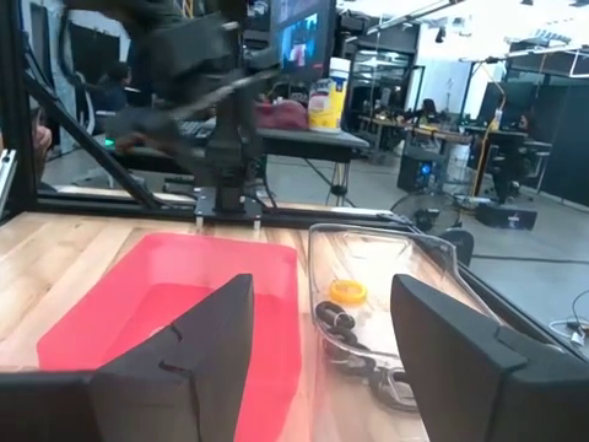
The surface at [230, 253] lies at roughly 0.49 m from the camera.
As the crow flies, the surface at [427, 32] to the surface at [557, 314] is 4.13 m.
From the viewpoint of this photo, the surface at [86, 268] is 0.52 m away.
The estimated depth of the surface at [287, 74] from the camera is 1.23 m.
From the viewpoint of this photo, the surface at [427, 32] is 5.21 m away.
